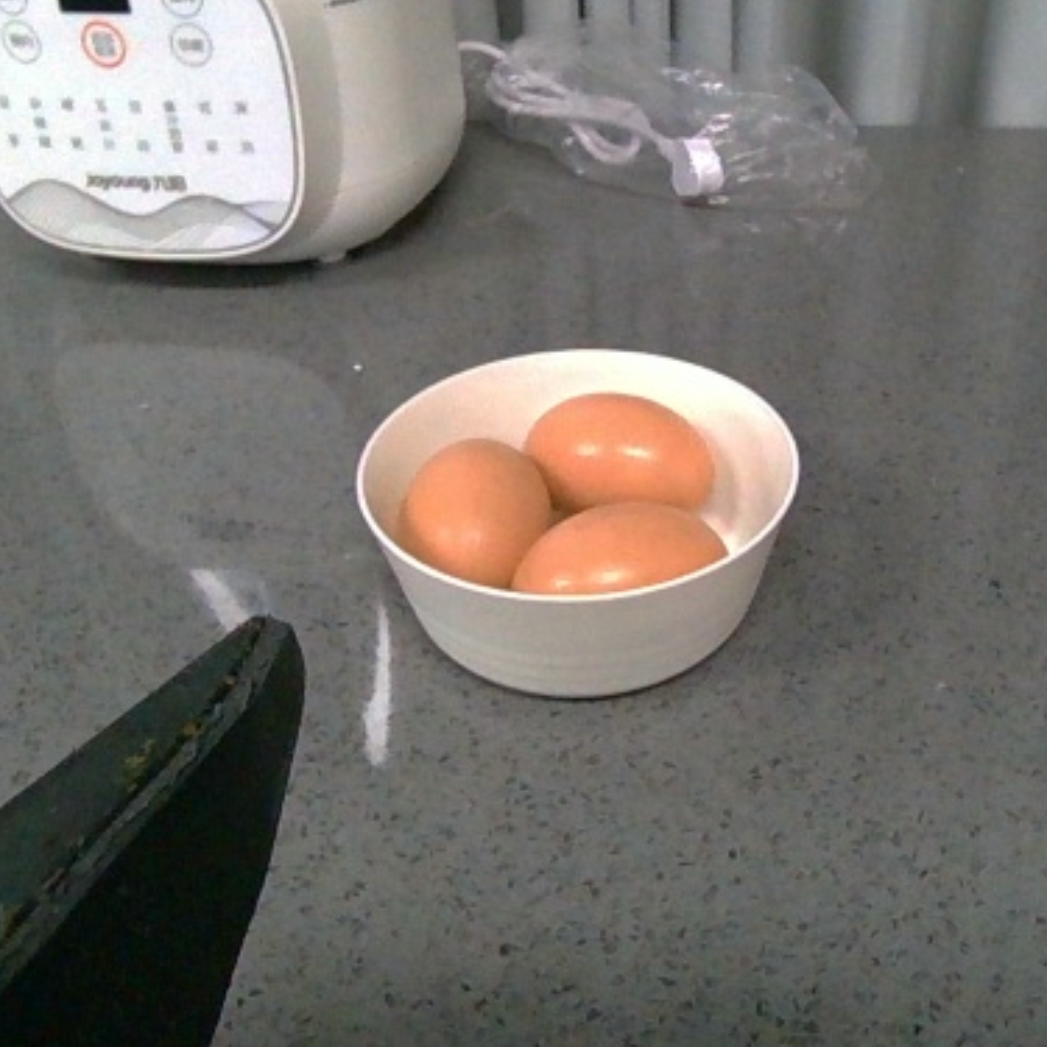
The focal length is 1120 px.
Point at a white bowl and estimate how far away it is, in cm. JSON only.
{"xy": [635, 637], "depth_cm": 27.2}
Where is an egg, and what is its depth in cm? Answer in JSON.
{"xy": [476, 512], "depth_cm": 29.7}
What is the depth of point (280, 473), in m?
0.386
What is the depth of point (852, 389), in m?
0.432
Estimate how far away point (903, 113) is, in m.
0.730
